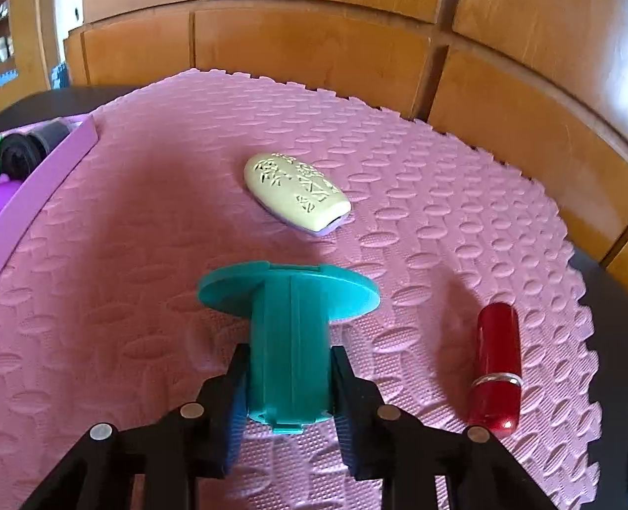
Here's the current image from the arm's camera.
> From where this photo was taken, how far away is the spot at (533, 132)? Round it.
30 centimetres.
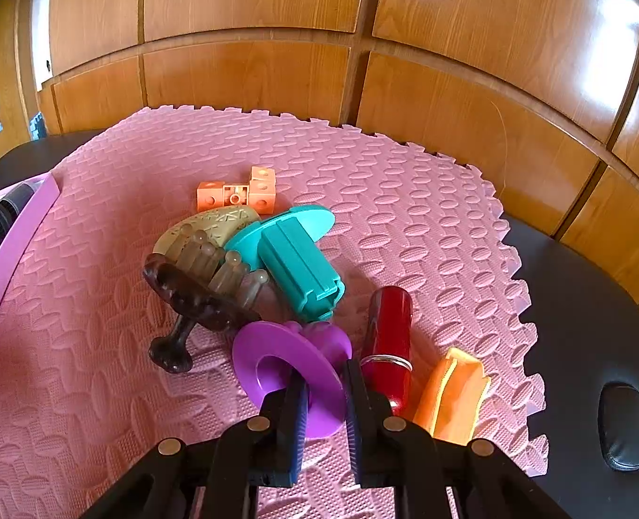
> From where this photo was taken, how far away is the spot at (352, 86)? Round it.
35 centimetres.
